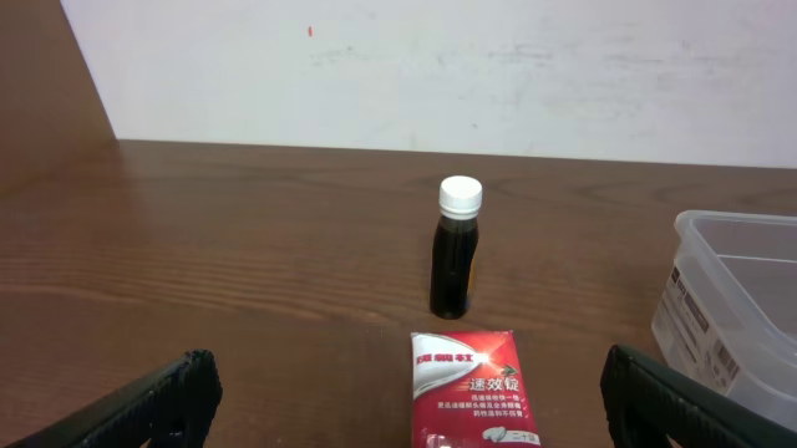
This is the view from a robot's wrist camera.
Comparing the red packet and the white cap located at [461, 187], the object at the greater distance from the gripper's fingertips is the white cap.
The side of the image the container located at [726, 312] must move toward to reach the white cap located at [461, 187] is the left.
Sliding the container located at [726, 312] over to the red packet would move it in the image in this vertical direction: down.
